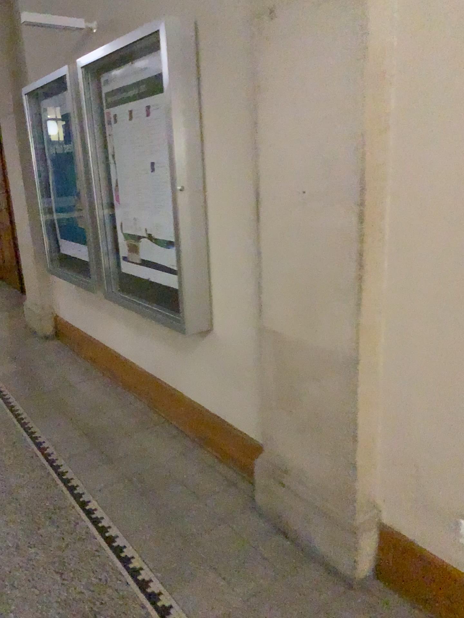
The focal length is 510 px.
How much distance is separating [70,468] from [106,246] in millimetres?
1404

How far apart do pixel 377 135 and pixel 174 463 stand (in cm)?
199

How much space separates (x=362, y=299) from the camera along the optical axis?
66.5 inches

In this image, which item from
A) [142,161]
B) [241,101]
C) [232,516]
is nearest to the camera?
[241,101]

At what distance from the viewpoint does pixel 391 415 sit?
72.1 inches

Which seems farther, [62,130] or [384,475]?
[62,130]

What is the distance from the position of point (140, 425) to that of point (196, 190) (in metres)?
1.56

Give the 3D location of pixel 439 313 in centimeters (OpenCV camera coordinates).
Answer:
(65, 4, 160)

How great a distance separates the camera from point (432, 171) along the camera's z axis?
152 centimetres

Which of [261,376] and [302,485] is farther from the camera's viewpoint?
[261,376]

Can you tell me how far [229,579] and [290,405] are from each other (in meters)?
0.70

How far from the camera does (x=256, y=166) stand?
7.11ft

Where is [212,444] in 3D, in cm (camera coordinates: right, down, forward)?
(-10, 79, 286)

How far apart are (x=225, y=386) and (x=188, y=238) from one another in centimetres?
81

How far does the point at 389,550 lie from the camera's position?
1903mm

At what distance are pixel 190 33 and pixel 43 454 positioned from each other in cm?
233

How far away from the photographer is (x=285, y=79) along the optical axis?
1779 mm

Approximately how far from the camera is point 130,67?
279cm

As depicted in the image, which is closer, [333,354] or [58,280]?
[333,354]

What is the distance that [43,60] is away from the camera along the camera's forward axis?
411 centimetres

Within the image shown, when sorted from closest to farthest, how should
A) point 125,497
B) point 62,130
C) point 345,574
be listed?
point 345,574 < point 125,497 < point 62,130

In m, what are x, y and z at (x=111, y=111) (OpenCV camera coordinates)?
(-0.71, -1.13, 3.02)

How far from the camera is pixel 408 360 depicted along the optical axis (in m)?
1.72
